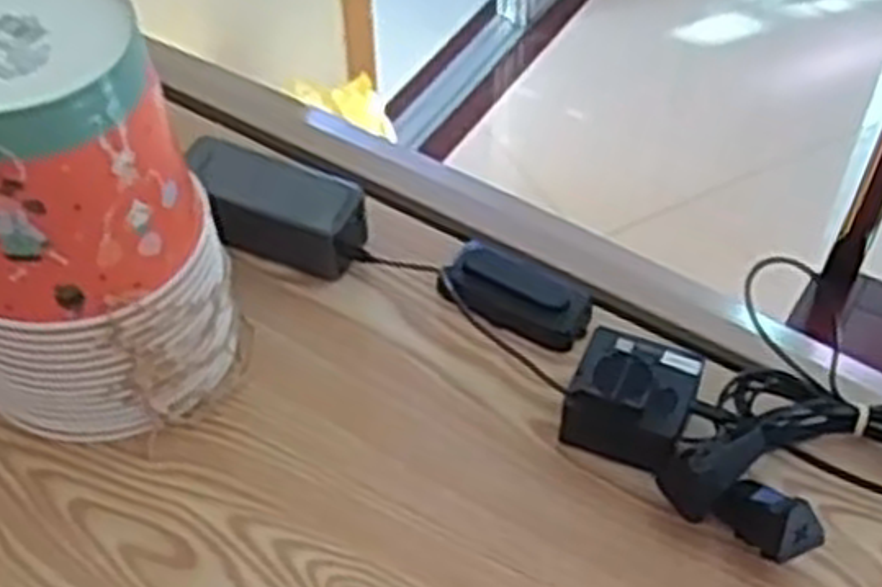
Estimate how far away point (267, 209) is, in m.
0.799
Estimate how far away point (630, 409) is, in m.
0.733
